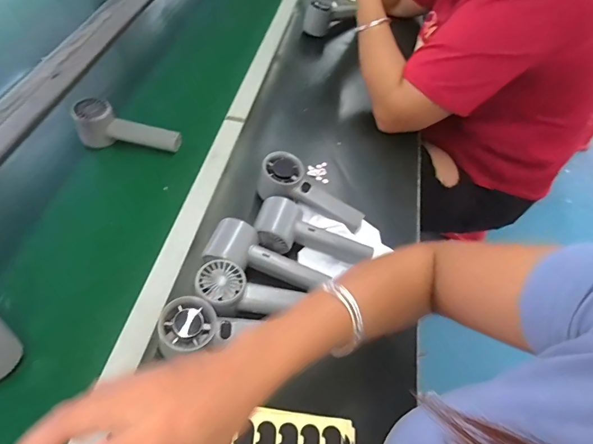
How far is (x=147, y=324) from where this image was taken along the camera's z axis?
0.432 m

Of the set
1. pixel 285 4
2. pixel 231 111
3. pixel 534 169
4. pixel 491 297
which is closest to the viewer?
pixel 491 297

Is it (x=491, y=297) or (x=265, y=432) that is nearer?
(x=491, y=297)

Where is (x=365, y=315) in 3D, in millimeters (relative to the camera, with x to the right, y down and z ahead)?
(63, 85, 352)

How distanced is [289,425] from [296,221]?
23.6cm

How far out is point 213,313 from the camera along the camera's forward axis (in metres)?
0.410

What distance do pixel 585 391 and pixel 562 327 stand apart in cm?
4.1

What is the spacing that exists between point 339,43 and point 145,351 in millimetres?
730

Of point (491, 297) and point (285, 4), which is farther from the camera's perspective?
point (285, 4)

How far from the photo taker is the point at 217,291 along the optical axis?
0.421m

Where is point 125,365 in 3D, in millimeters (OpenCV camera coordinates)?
(-178, 150, 402)

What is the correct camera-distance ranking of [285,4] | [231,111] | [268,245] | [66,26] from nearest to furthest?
[268,245] → [231,111] → [285,4] → [66,26]

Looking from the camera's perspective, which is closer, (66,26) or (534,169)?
(534,169)

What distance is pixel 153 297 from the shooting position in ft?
1.499

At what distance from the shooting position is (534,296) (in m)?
0.245

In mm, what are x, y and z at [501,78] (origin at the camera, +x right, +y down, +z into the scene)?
(300, -210, 565)

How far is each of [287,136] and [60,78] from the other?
422 mm

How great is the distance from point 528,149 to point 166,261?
673mm

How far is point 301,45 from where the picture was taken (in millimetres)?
832

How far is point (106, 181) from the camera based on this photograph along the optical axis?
23.75 inches

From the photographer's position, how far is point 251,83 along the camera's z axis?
0.707 meters

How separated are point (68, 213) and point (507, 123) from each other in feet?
2.477

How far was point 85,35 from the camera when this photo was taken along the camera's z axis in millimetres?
810
